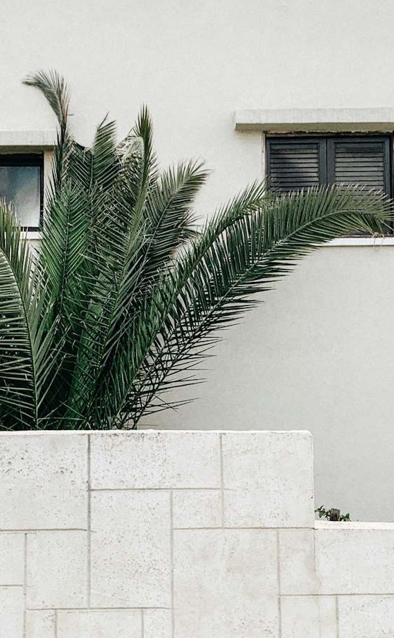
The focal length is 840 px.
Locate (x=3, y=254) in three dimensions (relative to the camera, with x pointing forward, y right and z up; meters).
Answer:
(4.29, -1.00, 0.33)

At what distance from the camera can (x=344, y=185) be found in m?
6.38

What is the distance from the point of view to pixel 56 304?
5017mm

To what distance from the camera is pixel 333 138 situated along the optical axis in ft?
21.0

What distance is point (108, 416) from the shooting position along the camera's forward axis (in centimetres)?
522

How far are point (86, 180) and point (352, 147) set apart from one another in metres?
2.06

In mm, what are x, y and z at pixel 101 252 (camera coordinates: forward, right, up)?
(5179, -595, 411)

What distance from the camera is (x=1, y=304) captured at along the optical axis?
174 inches

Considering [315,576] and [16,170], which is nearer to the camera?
[315,576]

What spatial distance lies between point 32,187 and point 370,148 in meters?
2.62

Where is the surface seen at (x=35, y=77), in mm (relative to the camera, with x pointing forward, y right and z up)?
(6169, -1221, 1821)

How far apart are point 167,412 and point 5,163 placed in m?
2.27

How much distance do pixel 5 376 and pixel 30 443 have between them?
0.93 metres

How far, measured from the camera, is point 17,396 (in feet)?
15.6

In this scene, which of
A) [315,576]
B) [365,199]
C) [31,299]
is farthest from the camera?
[365,199]

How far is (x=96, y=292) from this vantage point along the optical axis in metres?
5.13

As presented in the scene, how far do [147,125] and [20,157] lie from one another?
163 cm

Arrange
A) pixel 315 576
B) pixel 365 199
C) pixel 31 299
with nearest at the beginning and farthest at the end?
pixel 315 576, pixel 31 299, pixel 365 199

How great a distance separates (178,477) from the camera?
3853 mm

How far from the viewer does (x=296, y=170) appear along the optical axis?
21.0ft

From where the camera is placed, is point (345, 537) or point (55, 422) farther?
point (55, 422)

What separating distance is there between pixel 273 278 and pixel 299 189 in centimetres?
77
